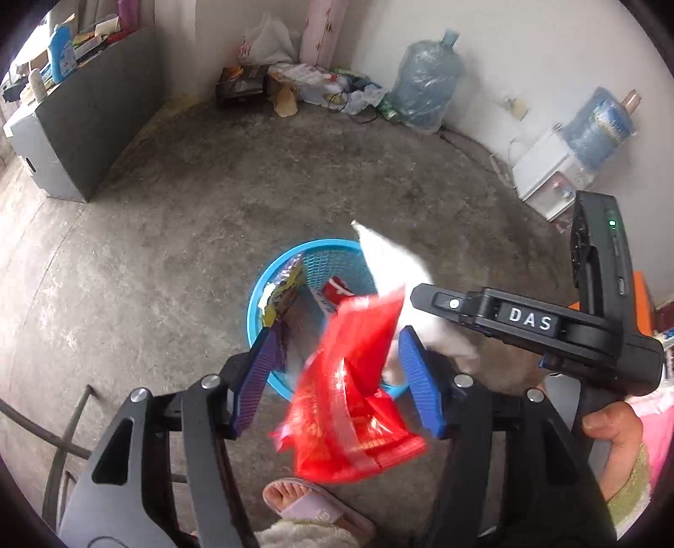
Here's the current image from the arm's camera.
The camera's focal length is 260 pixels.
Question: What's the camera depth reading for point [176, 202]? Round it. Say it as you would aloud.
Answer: fifty-eight centimetres

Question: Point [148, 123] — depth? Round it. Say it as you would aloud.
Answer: sixty-eight centimetres

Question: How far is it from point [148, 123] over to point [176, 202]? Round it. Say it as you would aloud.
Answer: fifty centimetres

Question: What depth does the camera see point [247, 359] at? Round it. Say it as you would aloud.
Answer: nine centimetres

